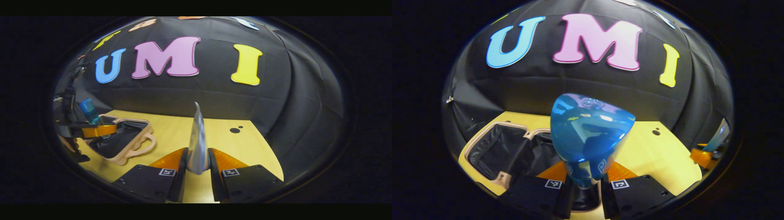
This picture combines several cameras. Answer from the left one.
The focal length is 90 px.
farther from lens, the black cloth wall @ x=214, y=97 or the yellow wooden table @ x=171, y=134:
the black cloth wall
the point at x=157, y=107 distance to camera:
21.4 in
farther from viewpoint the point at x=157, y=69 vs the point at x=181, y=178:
the point at x=157, y=69
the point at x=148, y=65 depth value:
14.2 in
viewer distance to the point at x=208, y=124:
19.5 in
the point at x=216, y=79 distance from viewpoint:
16.0 in
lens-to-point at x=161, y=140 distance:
13.9 in
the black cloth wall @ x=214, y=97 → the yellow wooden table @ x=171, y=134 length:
11.7 in
